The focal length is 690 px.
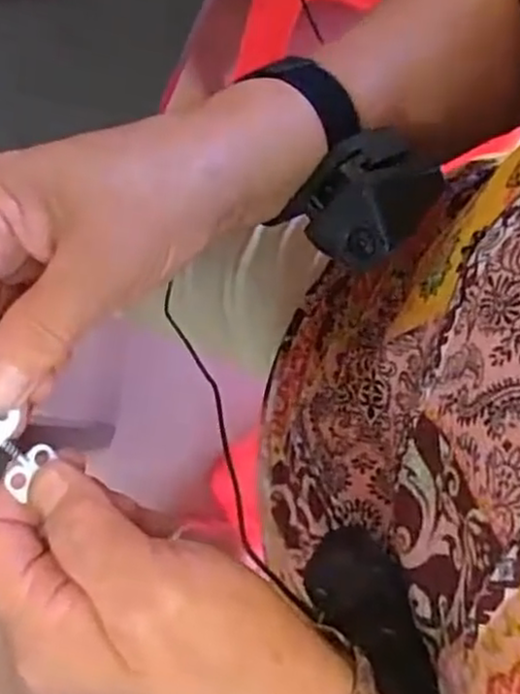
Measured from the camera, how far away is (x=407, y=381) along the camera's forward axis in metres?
0.283

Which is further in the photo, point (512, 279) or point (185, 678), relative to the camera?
point (512, 279)

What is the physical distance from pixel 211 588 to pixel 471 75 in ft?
0.788

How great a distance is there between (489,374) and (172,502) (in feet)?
2.731

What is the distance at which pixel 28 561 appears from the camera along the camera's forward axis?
21.0 centimetres

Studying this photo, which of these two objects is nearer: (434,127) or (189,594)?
(189,594)

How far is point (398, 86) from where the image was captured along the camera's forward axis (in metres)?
0.285

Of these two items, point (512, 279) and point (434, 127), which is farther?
point (434, 127)

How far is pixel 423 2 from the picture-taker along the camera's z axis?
1.011 feet

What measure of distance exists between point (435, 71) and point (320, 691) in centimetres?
24.1

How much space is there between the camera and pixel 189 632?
19.7cm

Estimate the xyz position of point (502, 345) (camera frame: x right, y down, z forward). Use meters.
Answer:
(0.072, -0.002, 0.222)

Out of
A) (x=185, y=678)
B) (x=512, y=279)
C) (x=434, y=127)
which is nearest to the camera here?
(x=185, y=678)

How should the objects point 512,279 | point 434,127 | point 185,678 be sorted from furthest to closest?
point 434,127 > point 512,279 > point 185,678

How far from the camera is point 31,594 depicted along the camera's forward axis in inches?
8.00

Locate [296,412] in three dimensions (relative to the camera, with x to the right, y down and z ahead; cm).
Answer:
(1.7, 3.1, 37.4)

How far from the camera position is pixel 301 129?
0.824 feet

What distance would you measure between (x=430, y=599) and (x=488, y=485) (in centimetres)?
6.8

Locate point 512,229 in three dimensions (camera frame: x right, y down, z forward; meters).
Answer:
(0.078, -0.039, 0.224)

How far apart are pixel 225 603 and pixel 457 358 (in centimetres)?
10.9

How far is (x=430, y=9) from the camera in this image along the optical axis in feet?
1.002

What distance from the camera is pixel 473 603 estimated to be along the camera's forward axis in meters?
0.227
